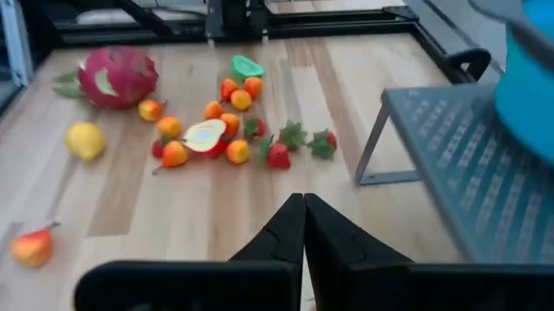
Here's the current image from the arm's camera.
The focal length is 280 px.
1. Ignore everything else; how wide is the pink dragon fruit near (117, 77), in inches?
Around 3.3 in, I'd say.
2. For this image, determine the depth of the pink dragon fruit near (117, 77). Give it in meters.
Close to 0.379 m.
